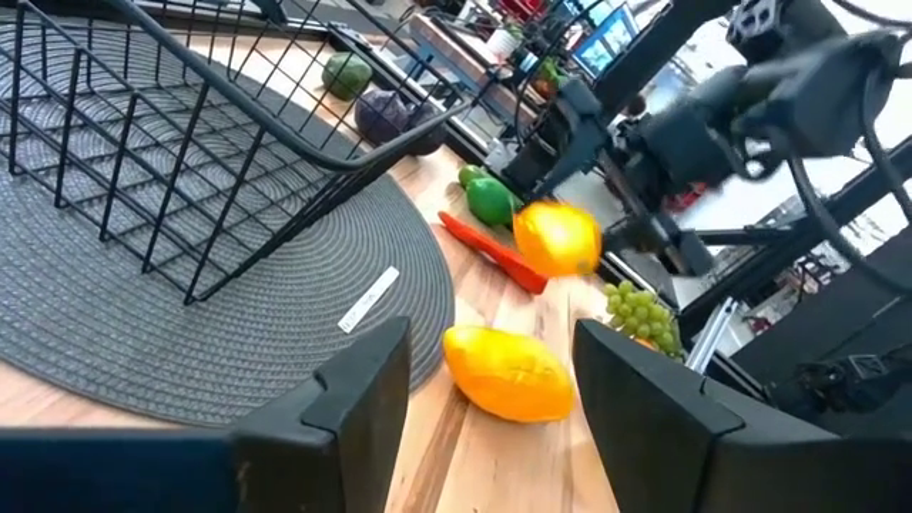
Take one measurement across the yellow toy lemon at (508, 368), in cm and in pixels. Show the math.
Actual size ≈ 5.5 cm
Edges: (498, 414), (516, 335)
Size in the image = √((516 − 498)² + (414 − 335)²) = 81 px
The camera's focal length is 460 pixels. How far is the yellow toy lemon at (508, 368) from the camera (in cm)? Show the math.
Depth = focal length × actual size ÷ size in the image = 460 × 5.5 ÷ 81 = 31.2 cm
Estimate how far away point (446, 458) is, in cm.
26.9
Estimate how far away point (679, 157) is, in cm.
36.1
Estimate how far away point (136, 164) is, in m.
0.271
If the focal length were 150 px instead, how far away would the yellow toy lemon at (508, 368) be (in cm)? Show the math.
Depth = focal length × actual size ÷ size in the image = 150 × 5.5 ÷ 81 = 10.2 cm
